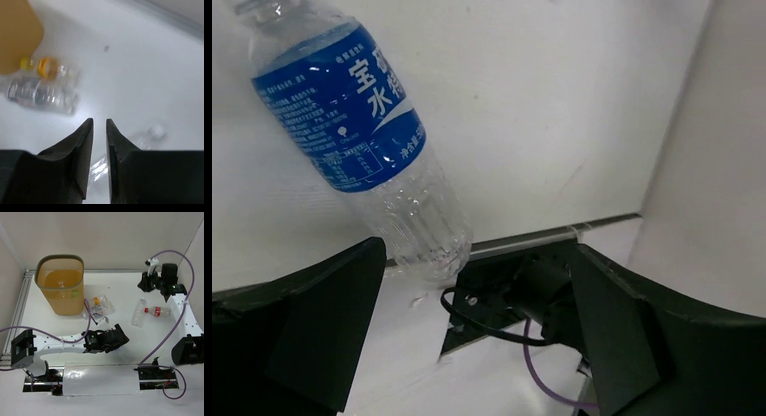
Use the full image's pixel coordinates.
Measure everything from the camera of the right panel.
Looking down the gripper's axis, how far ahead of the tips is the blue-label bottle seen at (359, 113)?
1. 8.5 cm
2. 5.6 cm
2. 5.6 cm

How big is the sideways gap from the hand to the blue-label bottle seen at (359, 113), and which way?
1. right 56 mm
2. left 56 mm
2. left 56 mm

